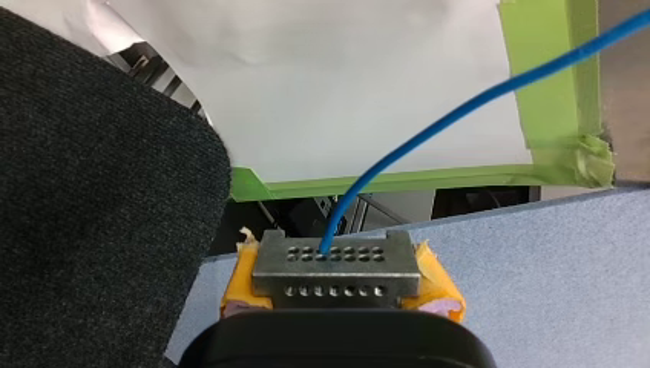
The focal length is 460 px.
- Is pixel (31, 204) nearer to the point the photo was taken from than pixel (315, 175)?
a) Yes
b) No
- a)
- Quick one: depth of pixel (325, 180)?
a) 90.4 centimetres
b) 41.5 centimetres
c) 19.1 centimetres
d) 197.0 centimetres
- b)
- Determine whether pixel (85, 226) is positioned at a distance of less than 20 centimetres from the camera.
a) Yes
b) No
- b)
- Find the distance between pixel (379, 135) and the camera.
a) 17.2 centimetres
b) 67.9 centimetres
c) 134.9 centimetres
d) 34.2 centimetres
- d)
- Looking at this photo, what's the depth of pixel (129, 304)?
a) 34.5 centimetres
b) 17.2 centimetres
- a)
- What is the depth value of pixel (572, 220)?
a) 21.0 centimetres
b) 52.1 centimetres
c) 33.1 centimetres
- c)
